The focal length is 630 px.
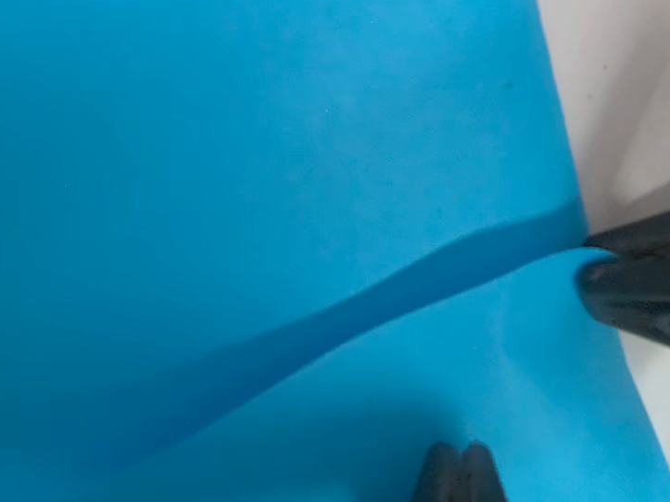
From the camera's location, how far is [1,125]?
78mm

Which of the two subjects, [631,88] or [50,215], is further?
[631,88]

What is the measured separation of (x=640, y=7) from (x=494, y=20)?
33 millimetres

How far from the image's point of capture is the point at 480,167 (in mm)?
101

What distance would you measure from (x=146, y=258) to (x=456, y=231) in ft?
0.152

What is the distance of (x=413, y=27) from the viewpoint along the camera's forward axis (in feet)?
0.294

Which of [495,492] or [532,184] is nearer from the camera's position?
[495,492]

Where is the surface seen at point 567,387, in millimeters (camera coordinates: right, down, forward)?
(45, 24, 119)

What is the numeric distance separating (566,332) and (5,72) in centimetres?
9.5

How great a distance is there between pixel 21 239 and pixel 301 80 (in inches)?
1.48

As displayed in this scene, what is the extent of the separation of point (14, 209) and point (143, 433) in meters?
0.033

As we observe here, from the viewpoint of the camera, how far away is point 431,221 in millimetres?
102

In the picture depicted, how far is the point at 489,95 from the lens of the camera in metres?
0.098

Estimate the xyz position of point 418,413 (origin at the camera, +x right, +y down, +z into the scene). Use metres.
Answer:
(0.015, 0.024, 0.109)

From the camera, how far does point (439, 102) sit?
0.095 meters

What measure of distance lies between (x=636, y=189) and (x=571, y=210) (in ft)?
0.056

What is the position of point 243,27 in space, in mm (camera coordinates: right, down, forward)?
(-12, -27, 82)

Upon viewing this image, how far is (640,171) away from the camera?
0.114m

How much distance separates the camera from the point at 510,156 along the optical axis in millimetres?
103

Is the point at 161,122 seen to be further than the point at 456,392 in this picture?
No

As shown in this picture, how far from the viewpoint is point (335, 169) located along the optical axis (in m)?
0.093
